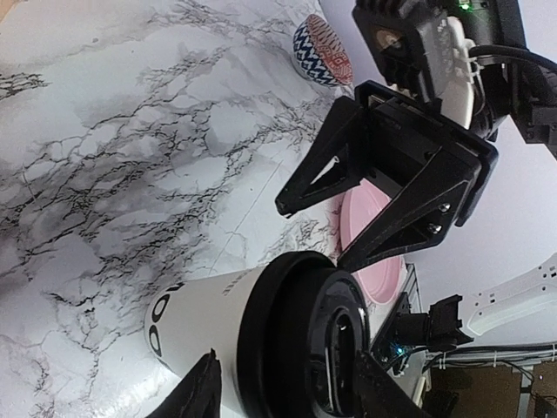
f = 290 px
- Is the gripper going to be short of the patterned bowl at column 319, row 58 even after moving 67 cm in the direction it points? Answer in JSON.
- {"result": false}
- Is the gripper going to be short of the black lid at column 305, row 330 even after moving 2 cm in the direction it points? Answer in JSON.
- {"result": false}
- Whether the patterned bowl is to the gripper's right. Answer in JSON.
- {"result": true}
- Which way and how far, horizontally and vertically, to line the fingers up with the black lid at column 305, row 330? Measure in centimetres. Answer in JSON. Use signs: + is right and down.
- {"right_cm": 0.6, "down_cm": -0.9}
